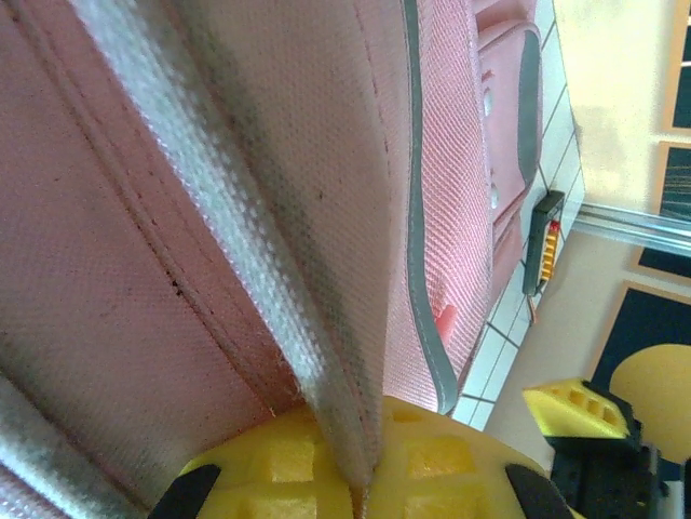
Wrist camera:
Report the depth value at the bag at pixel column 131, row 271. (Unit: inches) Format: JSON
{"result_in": 2.6}

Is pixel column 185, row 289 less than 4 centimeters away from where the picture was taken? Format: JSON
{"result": false}

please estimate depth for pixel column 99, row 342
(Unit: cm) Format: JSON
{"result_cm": 6.4}

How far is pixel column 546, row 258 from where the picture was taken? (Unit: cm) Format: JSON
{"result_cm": 60.6}

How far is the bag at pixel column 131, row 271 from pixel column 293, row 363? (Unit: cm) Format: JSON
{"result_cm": 2.9}

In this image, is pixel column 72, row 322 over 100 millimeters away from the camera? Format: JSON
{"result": false}

